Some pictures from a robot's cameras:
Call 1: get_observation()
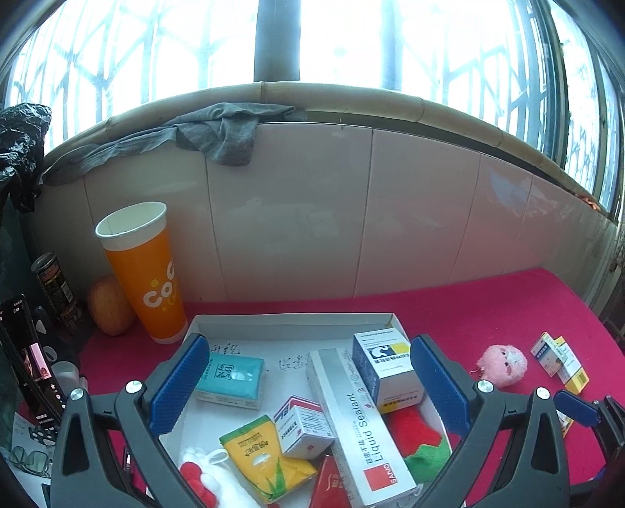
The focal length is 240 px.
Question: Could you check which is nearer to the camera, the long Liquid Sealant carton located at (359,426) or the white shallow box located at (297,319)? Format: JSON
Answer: {"value": "long Liquid Sealant carton"}

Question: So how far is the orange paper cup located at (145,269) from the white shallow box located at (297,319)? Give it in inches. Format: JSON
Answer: {"value_in": 7}

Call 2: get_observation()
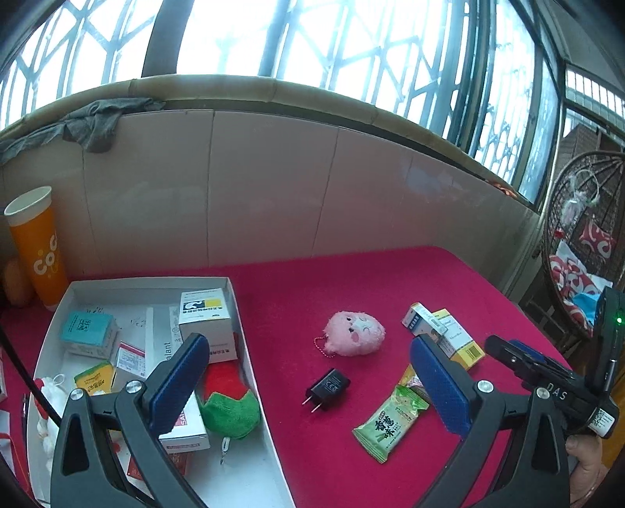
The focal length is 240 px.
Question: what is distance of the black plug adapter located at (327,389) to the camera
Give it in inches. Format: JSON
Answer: {"value_in": 9}

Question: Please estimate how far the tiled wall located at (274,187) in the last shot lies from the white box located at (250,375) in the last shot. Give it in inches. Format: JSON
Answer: {"value_in": 11}

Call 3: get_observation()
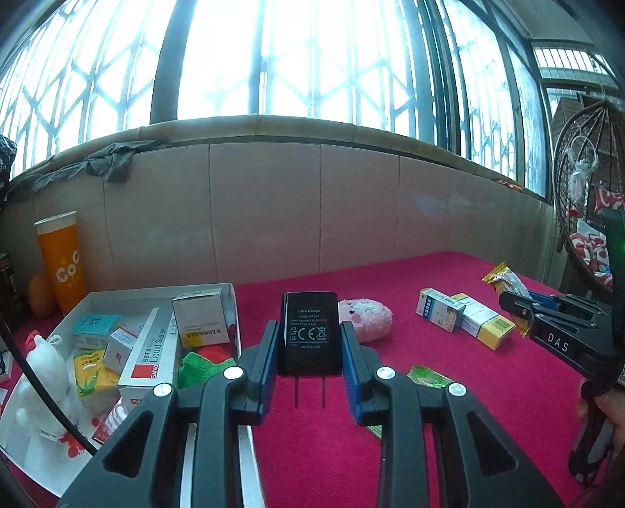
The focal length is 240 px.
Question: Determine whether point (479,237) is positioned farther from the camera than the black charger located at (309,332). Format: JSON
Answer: {"value": true}

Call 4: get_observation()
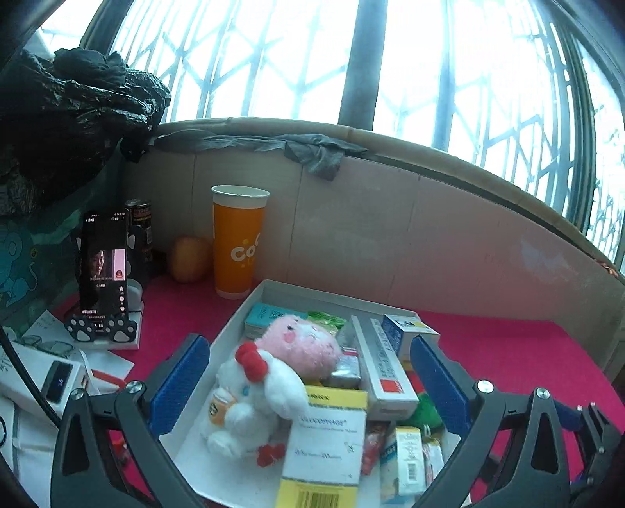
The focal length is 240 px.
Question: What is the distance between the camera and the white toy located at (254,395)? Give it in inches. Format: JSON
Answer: {"value_in": 6}

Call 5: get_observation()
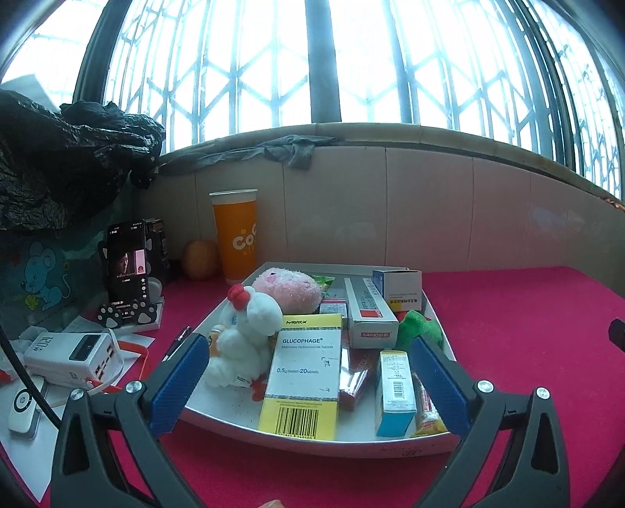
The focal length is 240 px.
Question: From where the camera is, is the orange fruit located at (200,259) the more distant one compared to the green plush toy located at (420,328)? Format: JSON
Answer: {"value": true}

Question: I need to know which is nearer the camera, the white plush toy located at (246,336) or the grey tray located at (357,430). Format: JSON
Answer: {"value": "grey tray"}

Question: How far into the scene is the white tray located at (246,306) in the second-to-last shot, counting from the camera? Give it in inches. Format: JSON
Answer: {"value_in": 12}

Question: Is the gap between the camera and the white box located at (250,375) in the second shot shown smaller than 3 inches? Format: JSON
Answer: {"value": false}

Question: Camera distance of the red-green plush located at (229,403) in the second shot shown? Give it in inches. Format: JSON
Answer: {"value_in": 6}

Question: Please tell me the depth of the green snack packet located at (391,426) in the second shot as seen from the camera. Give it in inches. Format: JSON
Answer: {"value_in": 8}

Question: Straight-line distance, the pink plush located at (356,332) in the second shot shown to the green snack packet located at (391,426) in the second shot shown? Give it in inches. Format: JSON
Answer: {"value_in": 5}

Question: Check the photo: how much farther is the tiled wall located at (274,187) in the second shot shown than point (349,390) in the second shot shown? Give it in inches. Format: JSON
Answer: {"value_in": 4}

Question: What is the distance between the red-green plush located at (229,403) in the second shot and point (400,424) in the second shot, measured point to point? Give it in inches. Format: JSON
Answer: {"value_in": 7}

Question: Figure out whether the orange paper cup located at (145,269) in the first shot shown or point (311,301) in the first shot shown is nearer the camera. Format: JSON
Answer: {"value": "orange paper cup located at (145,269) in the first shot shown"}

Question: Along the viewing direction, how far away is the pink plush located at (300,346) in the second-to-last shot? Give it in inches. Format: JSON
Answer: {"value_in": 7}

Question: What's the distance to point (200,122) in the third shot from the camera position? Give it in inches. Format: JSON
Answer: {"value_in": 13}

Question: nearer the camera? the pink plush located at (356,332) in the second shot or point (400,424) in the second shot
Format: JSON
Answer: {"value": "point (400,424) in the second shot"}

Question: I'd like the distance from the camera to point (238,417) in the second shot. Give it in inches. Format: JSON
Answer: {"value_in": 6}

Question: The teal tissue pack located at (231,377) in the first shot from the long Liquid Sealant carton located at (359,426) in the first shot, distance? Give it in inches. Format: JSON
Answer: {"value_in": 5}

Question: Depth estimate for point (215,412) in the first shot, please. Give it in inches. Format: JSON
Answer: {"value_in": 8}

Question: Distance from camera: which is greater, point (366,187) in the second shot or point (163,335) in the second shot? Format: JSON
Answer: {"value": "point (366,187) in the second shot"}

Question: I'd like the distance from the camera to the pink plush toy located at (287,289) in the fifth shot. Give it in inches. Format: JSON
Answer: {"value_in": 9}

